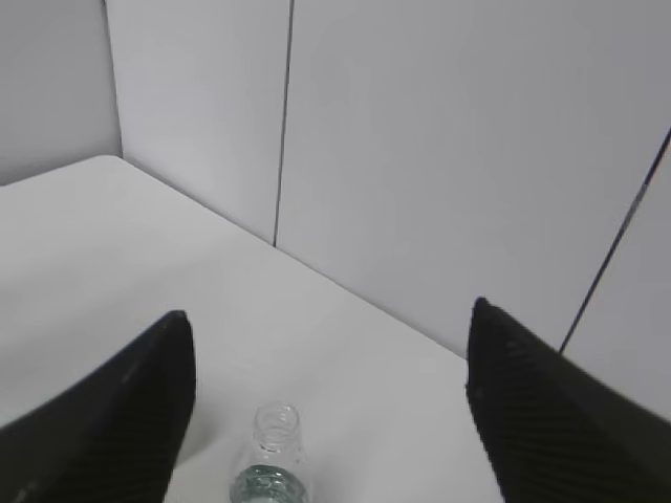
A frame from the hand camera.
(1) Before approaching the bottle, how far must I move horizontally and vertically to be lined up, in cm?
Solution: Left 4 cm and down 21 cm
